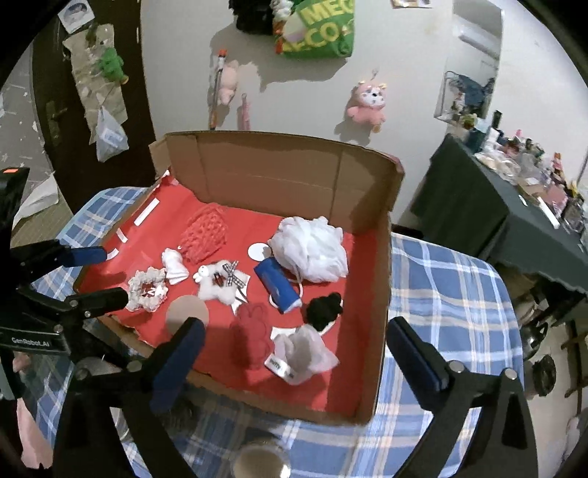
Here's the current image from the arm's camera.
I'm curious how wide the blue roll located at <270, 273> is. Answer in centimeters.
Approximately 2.7 centimeters
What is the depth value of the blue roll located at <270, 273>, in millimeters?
Approximately 261 millimeters
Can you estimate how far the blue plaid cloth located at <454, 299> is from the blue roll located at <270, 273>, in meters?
Approximately 0.259 meters
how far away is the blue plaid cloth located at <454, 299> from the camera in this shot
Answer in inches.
Approximately 10.2 inches
